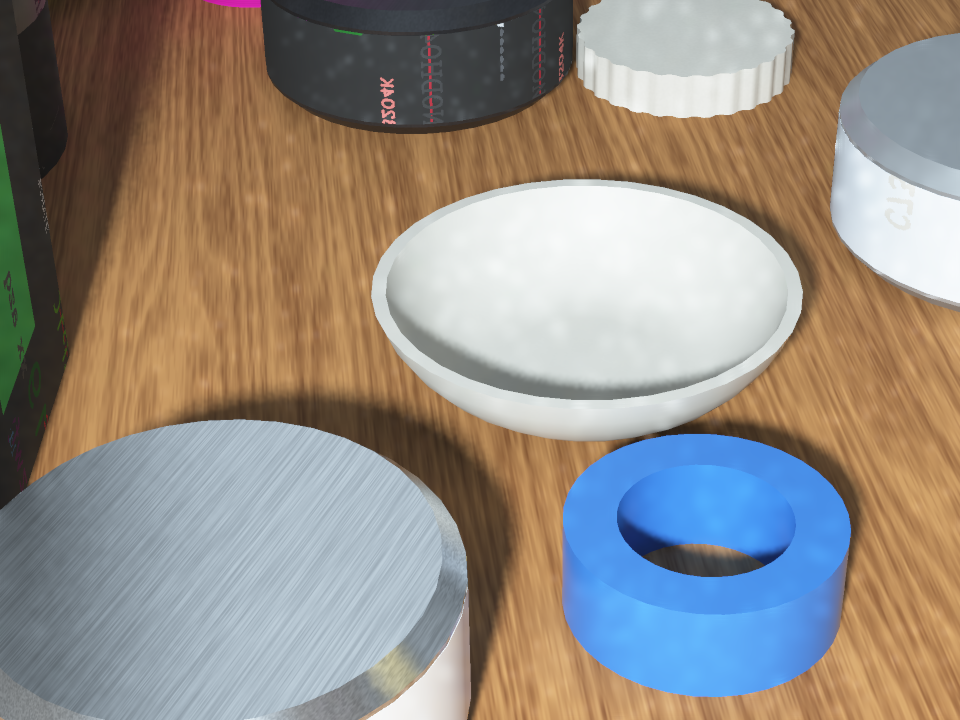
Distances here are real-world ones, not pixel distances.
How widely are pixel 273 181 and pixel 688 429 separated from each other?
14.4cm

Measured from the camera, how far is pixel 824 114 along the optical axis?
523 mm

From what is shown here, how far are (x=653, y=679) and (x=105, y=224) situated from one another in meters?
0.204

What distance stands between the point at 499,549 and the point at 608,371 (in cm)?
5.9

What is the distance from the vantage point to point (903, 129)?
0.440 metres

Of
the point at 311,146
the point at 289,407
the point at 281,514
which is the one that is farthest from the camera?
the point at 311,146

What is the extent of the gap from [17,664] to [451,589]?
0.226 feet

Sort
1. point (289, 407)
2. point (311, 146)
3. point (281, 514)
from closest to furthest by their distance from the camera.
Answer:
point (281, 514), point (289, 407), point (311, 146)

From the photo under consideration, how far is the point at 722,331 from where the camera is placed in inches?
16.69

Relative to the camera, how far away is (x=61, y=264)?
466 mm

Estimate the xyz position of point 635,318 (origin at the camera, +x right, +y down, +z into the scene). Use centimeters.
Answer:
(3.4, -0.9, 43.5)

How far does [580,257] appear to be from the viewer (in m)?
0.446

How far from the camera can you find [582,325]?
0.433m

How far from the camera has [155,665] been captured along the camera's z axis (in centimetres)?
30.1

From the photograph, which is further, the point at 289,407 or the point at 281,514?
the point at 289,407

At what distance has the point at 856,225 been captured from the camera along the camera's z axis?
451mm

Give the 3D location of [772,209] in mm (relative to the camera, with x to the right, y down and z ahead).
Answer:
(72, -37, 482)

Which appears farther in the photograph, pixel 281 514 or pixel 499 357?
pixel 499 357

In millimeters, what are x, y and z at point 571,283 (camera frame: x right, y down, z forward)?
(21, -17, 444)

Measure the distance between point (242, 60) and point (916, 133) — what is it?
205 mm

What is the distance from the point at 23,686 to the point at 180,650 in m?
0.024

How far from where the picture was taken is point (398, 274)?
0.420m
